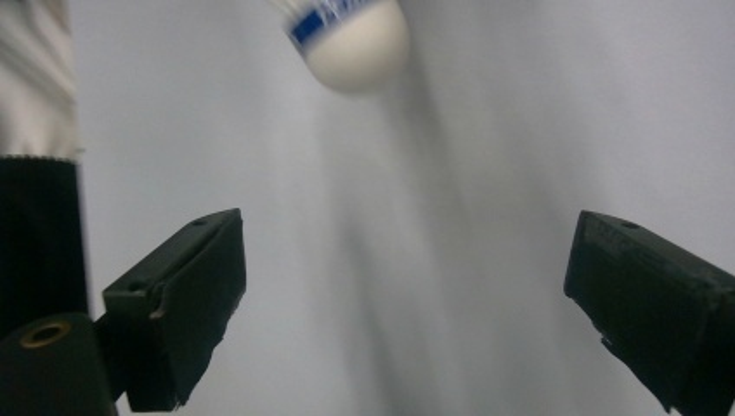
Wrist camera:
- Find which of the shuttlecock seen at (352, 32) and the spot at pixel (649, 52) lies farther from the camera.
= spot at pixel (649, 52)
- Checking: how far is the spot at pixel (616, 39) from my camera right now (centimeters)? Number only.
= 19.4
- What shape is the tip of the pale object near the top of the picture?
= Its tip is rounded, like a dome.
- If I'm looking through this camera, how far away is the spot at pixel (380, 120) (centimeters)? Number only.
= 18.5
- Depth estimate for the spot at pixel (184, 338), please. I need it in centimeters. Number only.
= 6.6
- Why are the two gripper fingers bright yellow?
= They aren't yellow; they're black or very dark.
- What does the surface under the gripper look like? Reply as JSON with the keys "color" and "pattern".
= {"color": "light grey", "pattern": "plain"}
